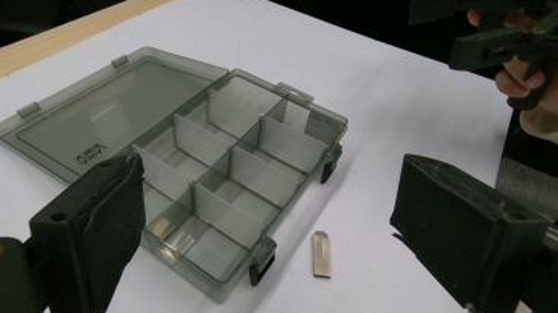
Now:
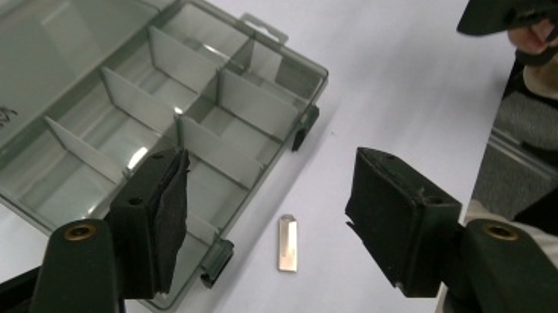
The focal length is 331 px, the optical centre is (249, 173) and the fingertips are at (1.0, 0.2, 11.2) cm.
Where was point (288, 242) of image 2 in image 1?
[323, 253]
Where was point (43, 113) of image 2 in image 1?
[125, 147]
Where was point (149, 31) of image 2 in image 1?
[208, 92]
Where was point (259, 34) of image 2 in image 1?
[291, 94]
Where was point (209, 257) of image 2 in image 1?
[255, 251]
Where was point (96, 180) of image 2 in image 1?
[158, 199]
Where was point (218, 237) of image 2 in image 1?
[263, 234]
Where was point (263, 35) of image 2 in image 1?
[294, 95]
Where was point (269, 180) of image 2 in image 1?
[301, 204]
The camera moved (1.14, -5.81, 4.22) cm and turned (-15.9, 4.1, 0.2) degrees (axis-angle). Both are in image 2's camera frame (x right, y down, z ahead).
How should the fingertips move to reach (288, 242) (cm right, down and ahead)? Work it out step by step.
In image 1: (323, 253)
Lens distortion: small
With the camera's turn undone = (323, 253) rotated by (15.9, -4.1, -0.2) degrees = (297, 159)
Shift in y = 159 - 242 = -83 px
Pixels from centre = 159 - 173 = -14 px
Depth = (focal length * move down - pixels from centre * move ahead) / shift = (331 * (-5.81) - (-14) * 4.22) / (-83) = (-1923.11 - (-59.08)) / (-83) = -1864.03 / (-83) = 22.5 cm
Right of the camera = (x - centre x) * depth / focal length = (288 - 249) * 22.5 / 331 = 2.7 cm
Down from the camera = (y - centre y) * depth / focal length = (242 - 173) * 22.5 / 331 = 4.7 cm
From the fingertips = (right, down, depth) - fingertips = (2.7, 4.7, 22.5) - (1.0, 0.2, 11.2) = (1.7, 4.5, 11.3) cm
Between the fingers? no
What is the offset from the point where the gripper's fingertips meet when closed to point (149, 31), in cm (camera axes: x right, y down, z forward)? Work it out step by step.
In image 1: (208, 92)
Lens distortion: small
With the camera's turn undone = (208, 92) rotated by (15.9, -4.1, -0.2) degrees = (177, -17)
Shift in y = -17 - 31 = -48 px
Pixels from centre = -17 - 173 = -190 px
Depth = (focal length * move down - pixels from centre * move ahead) / shift = (331 * (-5.81) - (-190) * 4.22) / (-48) = (-1923.11 - (-801.8)) / (-48) = -1121.31 / (-48) = 23.4 cm
Right of the camera = (x - centre x) * depth / focal length = (149 - 249) * 23.4 / 331 = -7.1 cm
Down from the camera = (y - centre y) * depth / focal length = (31 - 173) * 23.4 / 331 = -10.0 cm
From the fingertips = (right, down, depth) - fingertips = (-7.1, -10.0, 23.4) - (1.0, 0.2, 11.2) = (-8.1, -10.2, 12.2) cm
Between the fingers? no
